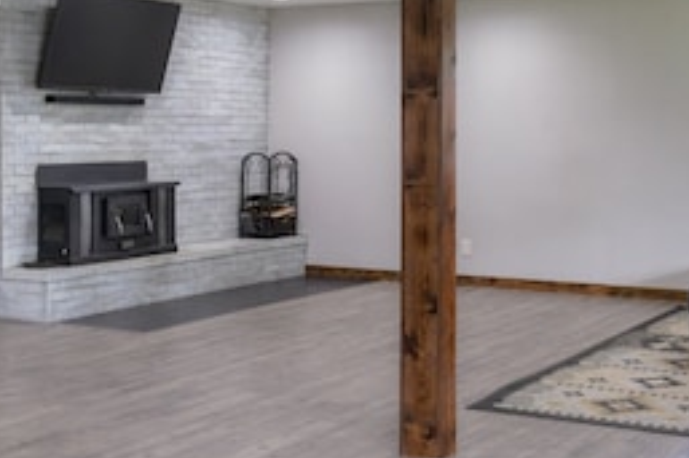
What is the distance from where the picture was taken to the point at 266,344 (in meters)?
7.12

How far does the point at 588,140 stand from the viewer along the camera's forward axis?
9202 millimetres

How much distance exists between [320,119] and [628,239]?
3.11 metres

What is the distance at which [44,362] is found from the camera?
6635mm

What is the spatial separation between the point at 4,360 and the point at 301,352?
1.69 m

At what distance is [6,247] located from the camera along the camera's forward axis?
833 cm

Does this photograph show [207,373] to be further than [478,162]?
No

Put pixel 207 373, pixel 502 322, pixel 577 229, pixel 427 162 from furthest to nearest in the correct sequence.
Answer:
1. pixel 577 229
2. pixel 502 322
3. pixel 207 373
4. pixel 427 162

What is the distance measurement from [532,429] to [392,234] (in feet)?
17.2

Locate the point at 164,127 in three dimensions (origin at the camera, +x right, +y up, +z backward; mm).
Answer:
(-1484, 857, -9599)

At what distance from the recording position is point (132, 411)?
5.46 m

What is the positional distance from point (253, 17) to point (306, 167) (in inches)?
58.4

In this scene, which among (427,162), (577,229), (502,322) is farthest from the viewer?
(577,229)

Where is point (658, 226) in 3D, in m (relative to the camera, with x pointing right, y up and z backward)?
(2.52, 0.02, -8.91)

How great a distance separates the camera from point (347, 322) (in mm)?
7902

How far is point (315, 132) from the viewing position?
34.6 ft

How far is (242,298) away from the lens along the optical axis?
905 cm

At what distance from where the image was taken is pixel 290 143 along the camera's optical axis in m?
10.7

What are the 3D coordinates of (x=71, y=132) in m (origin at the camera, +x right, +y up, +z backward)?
(-2.07, 0.74, -8.83)

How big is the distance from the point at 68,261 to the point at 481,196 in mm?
3459

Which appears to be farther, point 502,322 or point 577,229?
point 577,229

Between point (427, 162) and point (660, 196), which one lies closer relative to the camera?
point (427, 162)

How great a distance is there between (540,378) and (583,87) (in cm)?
387
